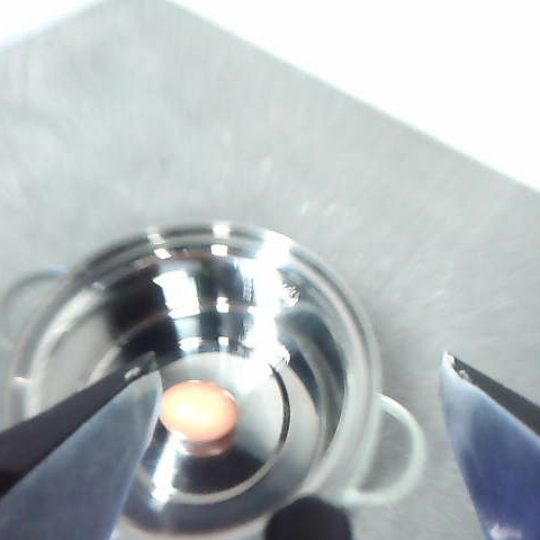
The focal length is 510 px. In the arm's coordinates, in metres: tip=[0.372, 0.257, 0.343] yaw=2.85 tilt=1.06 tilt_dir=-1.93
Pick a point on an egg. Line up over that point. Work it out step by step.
Egg: at (198, 411)
Going straight down, the gripper lands at: (251, 533)
Gap right in the image ≈ -0.043 m
Gap up in the image ≈ 0.096 m
Image right, in the arm's axes = (cos(yaw), sin(yaw)) = (cos(2.85), sin(2.85)) = (-0.958, 0.287)
Image up, in the arm's axes = (-sin(yaw), cos(yaw)) = (-0.287, -0.958)
Move = gap right × image right + gap up × image up = -0.043 × (-0.958, 0.287) + 0.096 × (-0.287, -0.958) = (0.014, -0.104) m
New position = tip + move = (0.372, 0.257) + (0.014, -0.104) = (0.386, 0.153) m
Distance to move = √(0.014² + (-0.104)²) = 0.105 m
Lined up already (within 0.02 m)? 0.105 ≥ 0.02, so no
